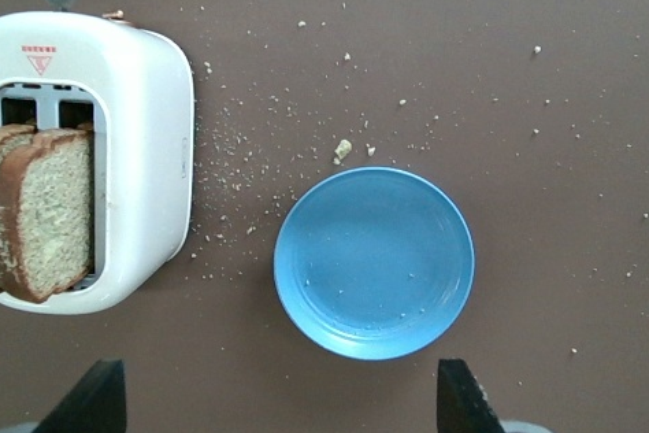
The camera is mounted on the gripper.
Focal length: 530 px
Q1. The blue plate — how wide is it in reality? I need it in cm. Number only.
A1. 19.7

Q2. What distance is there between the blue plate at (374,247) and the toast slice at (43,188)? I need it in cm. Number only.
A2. 31.7

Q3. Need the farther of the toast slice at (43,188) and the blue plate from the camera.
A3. blue plate

